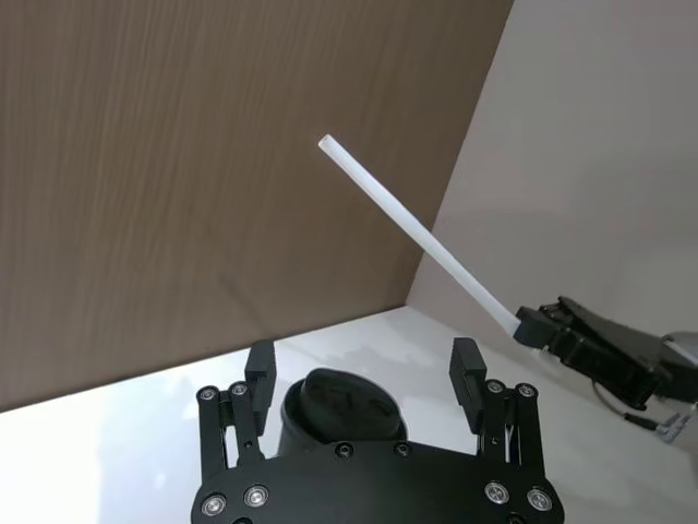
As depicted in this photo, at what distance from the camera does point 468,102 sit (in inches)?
27.51

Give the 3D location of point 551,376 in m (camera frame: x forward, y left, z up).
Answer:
(0.699, -0.333, -0.184)

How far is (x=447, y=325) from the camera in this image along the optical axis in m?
0.772

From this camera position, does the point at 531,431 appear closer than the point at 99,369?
Yes

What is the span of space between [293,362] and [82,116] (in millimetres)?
318

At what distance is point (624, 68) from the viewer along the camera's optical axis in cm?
59.8

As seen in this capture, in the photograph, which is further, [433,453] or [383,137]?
[383,137]

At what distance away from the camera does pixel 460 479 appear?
0.119 m

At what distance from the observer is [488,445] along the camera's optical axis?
14.2 centimetres

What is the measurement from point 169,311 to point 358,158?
284 millimetres

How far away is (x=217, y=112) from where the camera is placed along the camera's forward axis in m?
0.363

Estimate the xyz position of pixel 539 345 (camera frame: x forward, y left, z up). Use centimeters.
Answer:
(26.5, -11.9, -5.1)

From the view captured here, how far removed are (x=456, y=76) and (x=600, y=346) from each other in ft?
1.654

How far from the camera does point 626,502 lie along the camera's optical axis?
452 mm

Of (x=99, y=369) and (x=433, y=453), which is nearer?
(x=433, y=453)

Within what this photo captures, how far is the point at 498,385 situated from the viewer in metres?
0.156

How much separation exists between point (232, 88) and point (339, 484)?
0.337 m
